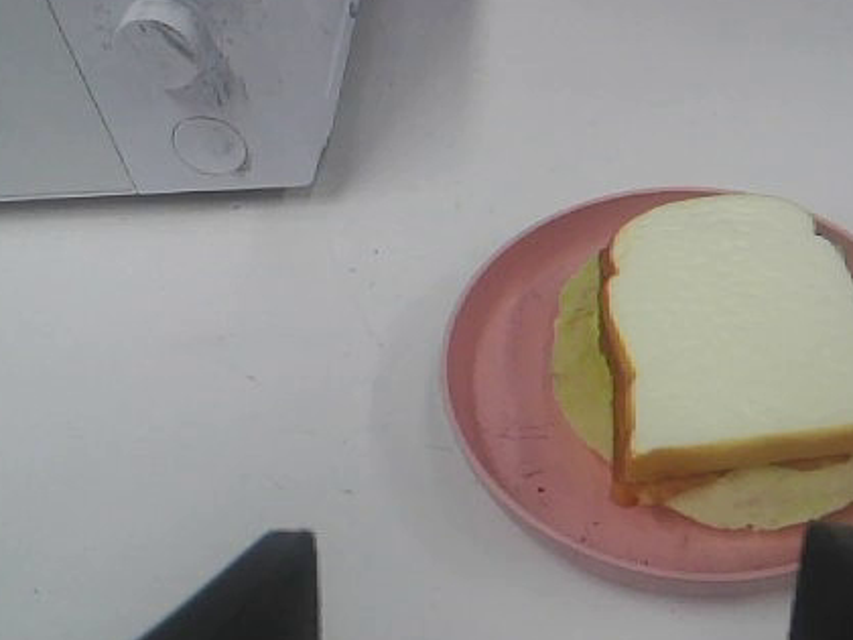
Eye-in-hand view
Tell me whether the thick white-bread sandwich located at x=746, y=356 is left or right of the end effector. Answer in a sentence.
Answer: Relative to my fingers, the thick white-bread sandwich located at x=746, y=356 is on my right.
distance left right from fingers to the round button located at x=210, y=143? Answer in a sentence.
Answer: The sideways correction needed to align the end effector with the round button located at x=210, y=143 is 16.2 centimeters left.
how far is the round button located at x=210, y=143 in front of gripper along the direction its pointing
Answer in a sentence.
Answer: The approach-axis offset between the TCP and the round button located at x=210, y=143 is 41.0 centimeters.
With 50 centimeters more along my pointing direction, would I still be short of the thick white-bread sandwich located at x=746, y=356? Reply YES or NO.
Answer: NO
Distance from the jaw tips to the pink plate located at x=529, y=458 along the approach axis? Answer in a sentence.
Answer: Only counting the approach direction, the pink plate located at x=529, y=458 is forward of the fingertip plane by 27.6 centimeters.
